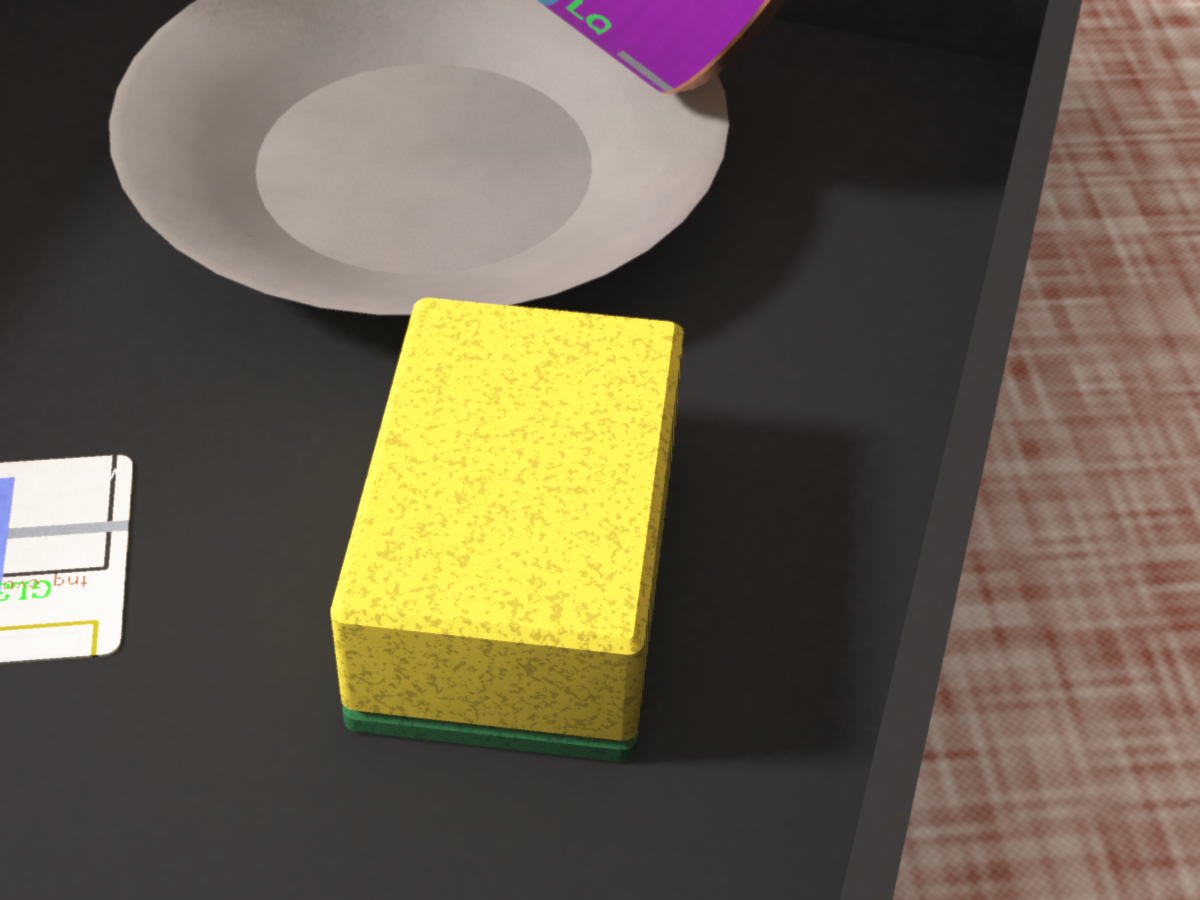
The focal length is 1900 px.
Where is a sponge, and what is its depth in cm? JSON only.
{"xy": [512, 532], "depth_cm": 35.3}
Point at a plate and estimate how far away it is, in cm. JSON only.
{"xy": [404, 149], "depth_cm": 48.3}
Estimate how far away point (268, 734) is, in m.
0.365
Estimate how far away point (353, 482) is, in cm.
41.0
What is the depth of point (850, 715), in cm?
37.2
